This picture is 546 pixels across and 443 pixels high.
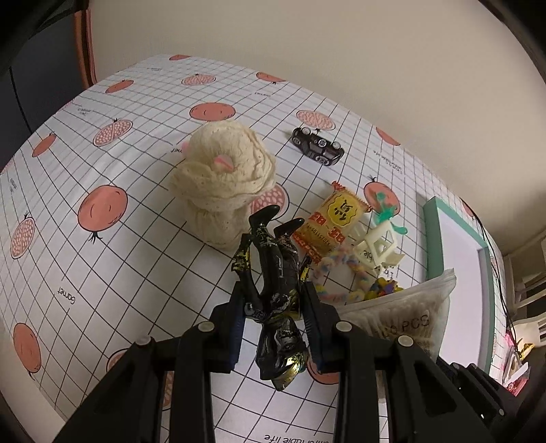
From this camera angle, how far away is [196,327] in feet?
0.255

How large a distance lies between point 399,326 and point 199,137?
0.660 ft

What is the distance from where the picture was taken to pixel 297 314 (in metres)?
0.108

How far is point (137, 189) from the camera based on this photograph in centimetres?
19.4

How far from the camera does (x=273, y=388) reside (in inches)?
5.62

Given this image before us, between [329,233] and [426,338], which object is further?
[329,233]

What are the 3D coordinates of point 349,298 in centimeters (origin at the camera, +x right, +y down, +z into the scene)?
(7.4, 6.1, 18.2)

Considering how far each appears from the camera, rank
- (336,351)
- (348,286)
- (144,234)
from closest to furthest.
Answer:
(336,351) < (144,234) < (348,286)

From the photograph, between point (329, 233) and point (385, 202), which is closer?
point (329, 233)

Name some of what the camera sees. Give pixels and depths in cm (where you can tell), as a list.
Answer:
- pastel bracelet [338,273]
- pomegranate-print tablecloth [102,256]: 15.6 cm

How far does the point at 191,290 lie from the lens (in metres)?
0.167

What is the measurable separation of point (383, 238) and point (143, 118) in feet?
1.241

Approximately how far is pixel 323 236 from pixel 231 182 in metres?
0.097

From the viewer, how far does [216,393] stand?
0.131 m

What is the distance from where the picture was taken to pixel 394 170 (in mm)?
317

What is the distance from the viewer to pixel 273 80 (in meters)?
0.369

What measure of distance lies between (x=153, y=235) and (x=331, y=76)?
46.1 cm

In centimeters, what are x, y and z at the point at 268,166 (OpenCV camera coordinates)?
(-0.3, -5.5, 16.4)
